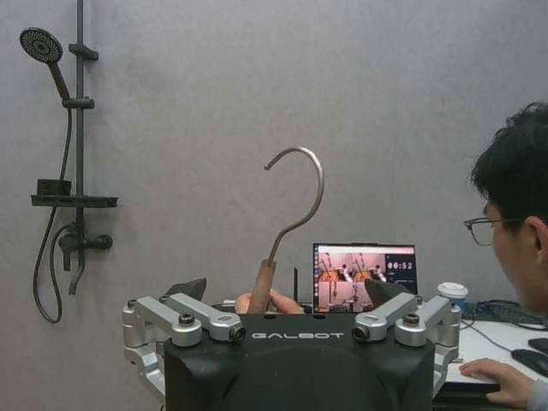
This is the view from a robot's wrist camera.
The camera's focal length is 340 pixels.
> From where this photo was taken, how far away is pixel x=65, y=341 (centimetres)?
It's about 134.9 centimetres away.
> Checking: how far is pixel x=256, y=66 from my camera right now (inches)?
49.0 inches or so.
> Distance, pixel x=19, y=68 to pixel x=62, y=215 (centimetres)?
It comes to 58.8 centimetres.
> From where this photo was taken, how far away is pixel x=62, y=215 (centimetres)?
Pixel x=62, y=215 sits about 130.4 centimetres away.
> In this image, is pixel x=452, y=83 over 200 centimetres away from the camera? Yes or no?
no
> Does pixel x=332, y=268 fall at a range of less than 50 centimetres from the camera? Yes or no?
no
